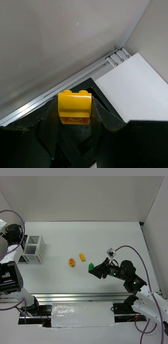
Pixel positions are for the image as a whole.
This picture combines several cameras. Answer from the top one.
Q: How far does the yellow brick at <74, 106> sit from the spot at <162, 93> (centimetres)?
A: A straight line from the spot at <162, 93> to the yellow brick at <74, 106> would be 38.3 cm long.
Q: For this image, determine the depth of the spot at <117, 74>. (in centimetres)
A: The spot at <117, 74> sits 41.5 cm from the camera.
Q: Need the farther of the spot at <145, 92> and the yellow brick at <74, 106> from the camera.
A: Between the yellow brick at <74, 106> and the spot at <145, 92>, the one that lies farther from the camera is the spot at <145, 92>.
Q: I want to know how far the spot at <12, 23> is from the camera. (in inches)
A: The z-distance from the camera to the spot at <12, 23> is 5.9 in.
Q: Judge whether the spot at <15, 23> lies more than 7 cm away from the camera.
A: yep
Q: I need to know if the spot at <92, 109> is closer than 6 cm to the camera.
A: nope
